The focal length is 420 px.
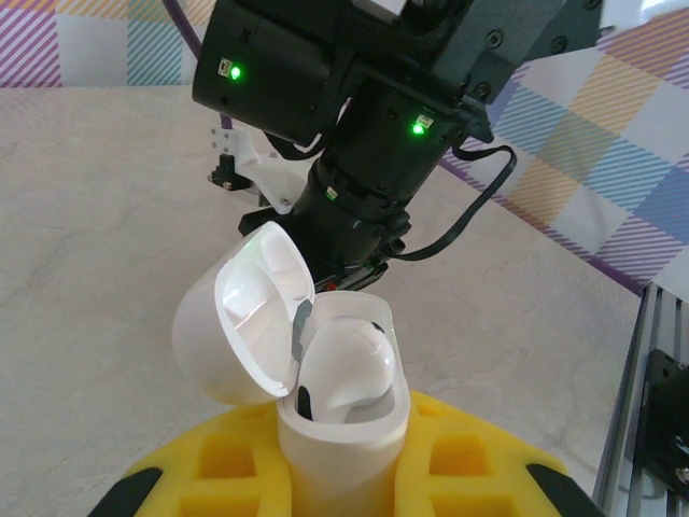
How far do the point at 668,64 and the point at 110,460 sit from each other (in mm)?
787

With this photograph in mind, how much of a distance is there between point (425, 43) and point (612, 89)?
2.060 feet

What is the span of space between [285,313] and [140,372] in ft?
0.808

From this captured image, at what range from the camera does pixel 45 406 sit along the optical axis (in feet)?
0.807

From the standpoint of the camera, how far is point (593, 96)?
0.649m

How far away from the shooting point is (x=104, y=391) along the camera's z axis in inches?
10.40

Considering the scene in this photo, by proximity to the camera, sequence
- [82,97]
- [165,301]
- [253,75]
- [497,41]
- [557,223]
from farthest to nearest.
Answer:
[557,223] > [82,97] > [165,301] > [253,75] > [497,41]

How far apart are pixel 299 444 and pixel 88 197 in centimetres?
41.3

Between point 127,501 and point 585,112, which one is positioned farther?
point 585,112

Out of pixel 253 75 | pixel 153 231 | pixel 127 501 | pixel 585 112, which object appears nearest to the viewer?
pixel 127 501

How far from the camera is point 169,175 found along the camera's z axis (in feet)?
1.512

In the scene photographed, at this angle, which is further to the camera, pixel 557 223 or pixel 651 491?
pixel 557 223

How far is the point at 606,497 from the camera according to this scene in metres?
0.329

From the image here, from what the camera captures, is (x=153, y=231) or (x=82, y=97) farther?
(x=82, y=97)

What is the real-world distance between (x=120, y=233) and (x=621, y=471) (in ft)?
1.570

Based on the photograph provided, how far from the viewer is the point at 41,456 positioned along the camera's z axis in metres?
0.227

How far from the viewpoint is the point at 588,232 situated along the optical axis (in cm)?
71.1

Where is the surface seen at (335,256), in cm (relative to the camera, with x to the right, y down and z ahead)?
(-0.2, -0.2, 24.5)

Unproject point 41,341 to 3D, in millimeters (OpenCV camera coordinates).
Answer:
(-195, 54, 274)

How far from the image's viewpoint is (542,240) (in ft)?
2.156

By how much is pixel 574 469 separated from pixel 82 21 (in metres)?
0.715

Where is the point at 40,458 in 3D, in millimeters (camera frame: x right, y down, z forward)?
(-161, 107, 226)

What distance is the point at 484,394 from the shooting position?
14.57 inches
